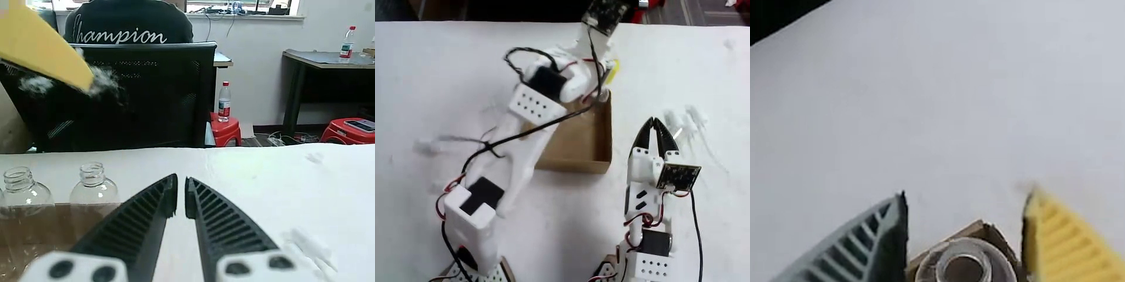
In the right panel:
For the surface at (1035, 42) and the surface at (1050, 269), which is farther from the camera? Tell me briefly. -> The farther one is the surface at (1035, 42).
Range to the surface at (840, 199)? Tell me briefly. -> Roughly 34.3 cm from the viewpoint.
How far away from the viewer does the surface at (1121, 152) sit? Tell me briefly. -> 34.1 cm.
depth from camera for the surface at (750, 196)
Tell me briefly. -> Maybe 34.8 cm.
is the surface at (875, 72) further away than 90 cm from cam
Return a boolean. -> False
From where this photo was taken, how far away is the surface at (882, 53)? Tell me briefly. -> The depth is 38.7 cm.
